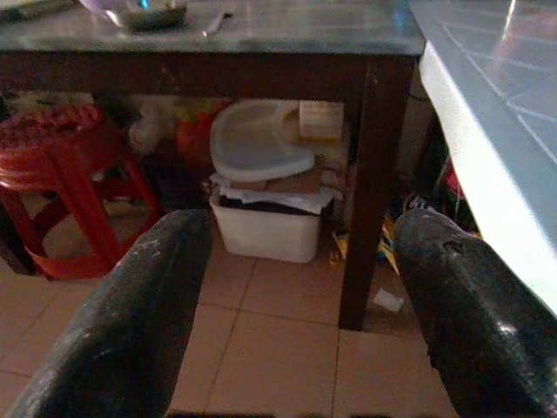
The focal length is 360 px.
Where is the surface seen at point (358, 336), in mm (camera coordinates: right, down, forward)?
(186, 319, 869)

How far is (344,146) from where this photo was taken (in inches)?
38.99

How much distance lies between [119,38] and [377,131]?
1.287 ft

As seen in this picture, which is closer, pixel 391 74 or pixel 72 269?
pixel 391 74

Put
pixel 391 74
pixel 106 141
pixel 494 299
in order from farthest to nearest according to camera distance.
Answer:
pixel 106 141 → pixel 391 74 → pixel 494 299

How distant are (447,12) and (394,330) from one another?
0.69 metres

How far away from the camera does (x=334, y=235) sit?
98.1 centimetres

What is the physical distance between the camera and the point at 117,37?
0.49 m

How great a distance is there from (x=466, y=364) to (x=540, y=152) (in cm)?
18.7

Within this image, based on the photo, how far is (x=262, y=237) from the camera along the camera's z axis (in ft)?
3.26

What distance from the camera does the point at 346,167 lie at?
95.8 centimetres

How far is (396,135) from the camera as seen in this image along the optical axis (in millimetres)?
514

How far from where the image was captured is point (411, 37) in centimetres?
41.8

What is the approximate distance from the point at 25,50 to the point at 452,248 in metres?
0.70

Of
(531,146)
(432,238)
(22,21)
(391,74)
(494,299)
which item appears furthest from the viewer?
(22,21)

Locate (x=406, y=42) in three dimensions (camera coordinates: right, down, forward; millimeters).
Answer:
(149, -200, 422)

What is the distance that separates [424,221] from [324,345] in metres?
0.84

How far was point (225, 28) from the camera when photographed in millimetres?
496

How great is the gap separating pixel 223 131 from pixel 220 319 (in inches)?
21.41

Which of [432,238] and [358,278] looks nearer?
[432,238]

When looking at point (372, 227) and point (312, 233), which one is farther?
point (312, 233)

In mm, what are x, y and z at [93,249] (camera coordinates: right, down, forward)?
(-494, 108, 909)

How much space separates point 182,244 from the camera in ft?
0.25
